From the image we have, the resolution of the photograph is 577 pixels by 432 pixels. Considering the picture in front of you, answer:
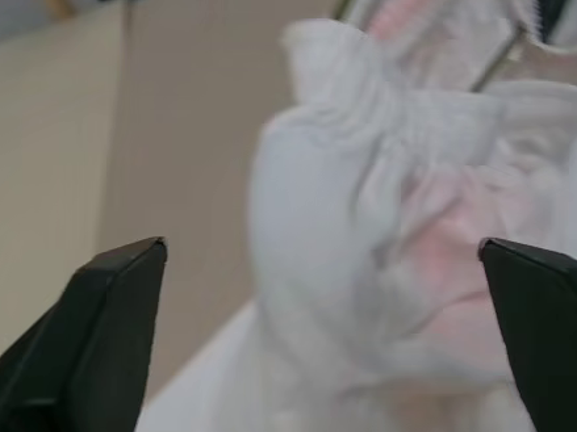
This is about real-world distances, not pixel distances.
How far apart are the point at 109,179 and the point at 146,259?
369 mm

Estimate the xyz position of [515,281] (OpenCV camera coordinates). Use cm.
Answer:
(4.1, 1.2, 9.6)

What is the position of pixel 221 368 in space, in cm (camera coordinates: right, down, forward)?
(-3.6, 8.1, 27.3)

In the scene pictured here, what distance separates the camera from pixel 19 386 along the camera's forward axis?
0.061 metres

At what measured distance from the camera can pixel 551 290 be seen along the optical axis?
0.276 ft

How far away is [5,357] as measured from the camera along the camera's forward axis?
0.065m

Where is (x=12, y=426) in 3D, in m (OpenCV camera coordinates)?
(-0.032, 0.025, 0.059)

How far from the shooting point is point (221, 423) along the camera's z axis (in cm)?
26.1

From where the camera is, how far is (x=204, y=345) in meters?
0.292

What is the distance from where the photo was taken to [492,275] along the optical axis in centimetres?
10.5

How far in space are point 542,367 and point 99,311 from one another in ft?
0.232

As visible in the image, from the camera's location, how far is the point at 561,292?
0.081 m

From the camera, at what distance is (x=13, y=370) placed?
0.208 feet

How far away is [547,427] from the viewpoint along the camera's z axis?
0.274 feet
